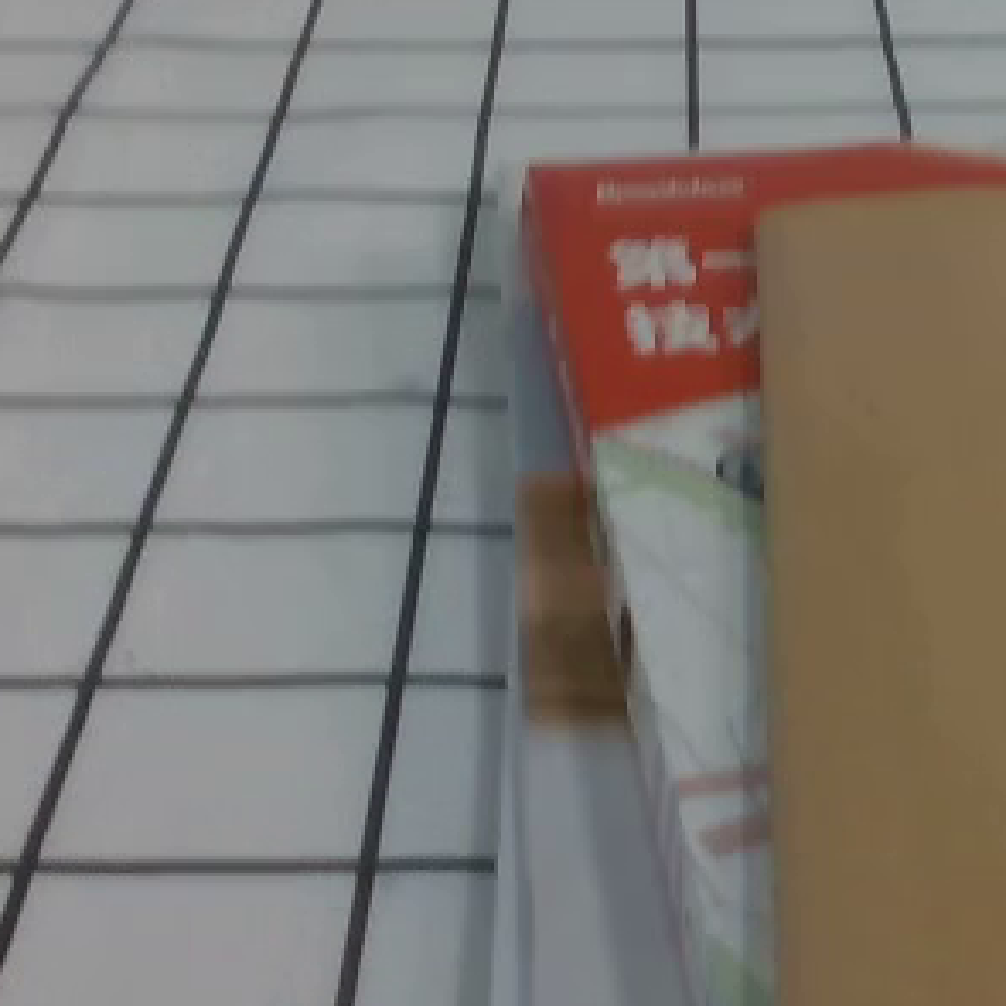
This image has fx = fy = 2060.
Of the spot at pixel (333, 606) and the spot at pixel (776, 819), the spot at pixel (776, 819) is higher.
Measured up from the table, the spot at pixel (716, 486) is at 2.6 centimeters.
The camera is 21.5 centimeters above the table.
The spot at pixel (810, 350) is 3.2 centimeters above the table.
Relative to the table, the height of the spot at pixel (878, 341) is 3.3 centimeters.
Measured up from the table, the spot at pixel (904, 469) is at 3.4 centimeters.
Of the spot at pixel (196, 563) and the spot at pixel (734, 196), the spot at pixel (734, 196) is higher.
